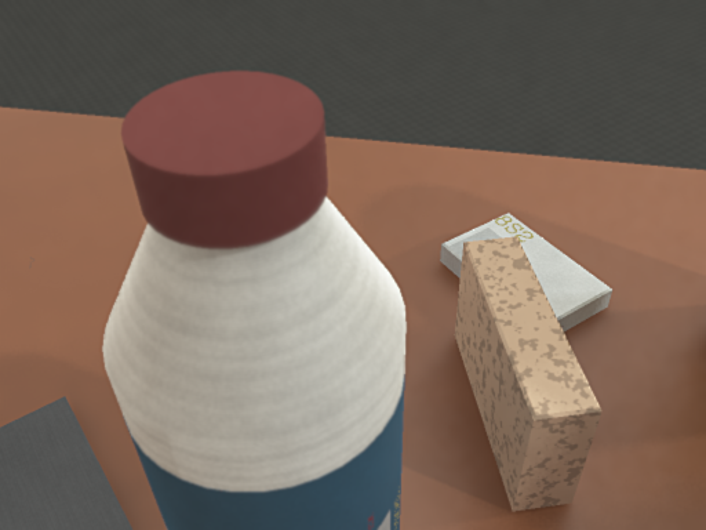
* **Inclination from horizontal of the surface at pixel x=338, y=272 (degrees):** 61
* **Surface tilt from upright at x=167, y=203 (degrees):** 0
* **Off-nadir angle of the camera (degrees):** 48
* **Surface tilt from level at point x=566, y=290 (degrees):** 0
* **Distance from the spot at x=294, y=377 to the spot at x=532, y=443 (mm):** 97
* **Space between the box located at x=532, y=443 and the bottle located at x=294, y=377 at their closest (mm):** 35
